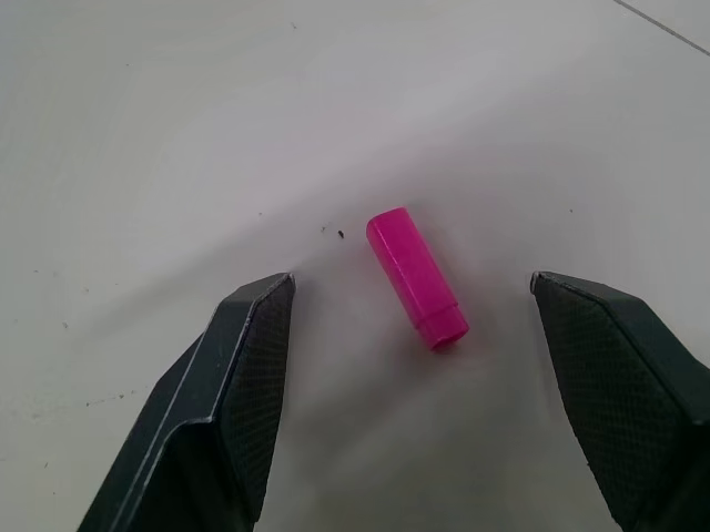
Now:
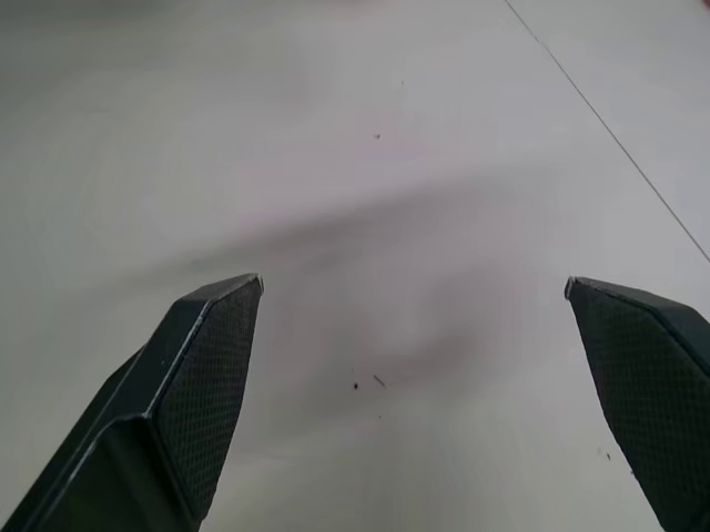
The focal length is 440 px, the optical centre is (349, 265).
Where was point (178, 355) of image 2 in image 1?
on the gripper
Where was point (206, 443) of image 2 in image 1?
on the gripper
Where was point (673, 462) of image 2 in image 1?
on the gripper
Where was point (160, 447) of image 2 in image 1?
on the gripper
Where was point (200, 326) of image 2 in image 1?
on the gripper
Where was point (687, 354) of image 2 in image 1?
on the gripper
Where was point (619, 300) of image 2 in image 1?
on the gripper
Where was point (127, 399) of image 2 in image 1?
on the gripper
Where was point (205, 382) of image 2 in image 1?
on the gripper
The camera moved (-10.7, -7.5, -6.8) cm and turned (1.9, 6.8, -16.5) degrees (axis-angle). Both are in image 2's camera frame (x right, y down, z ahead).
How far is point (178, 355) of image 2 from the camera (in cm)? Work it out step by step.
Same point in image 1: it moves with the camera, so can't triangulate
Estimated depth ≈ 6.3 cm
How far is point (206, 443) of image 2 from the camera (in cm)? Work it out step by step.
Same point in image 1: it moves with the camera, so can't triangulate
Estimated depth ≈ 7.1 cm
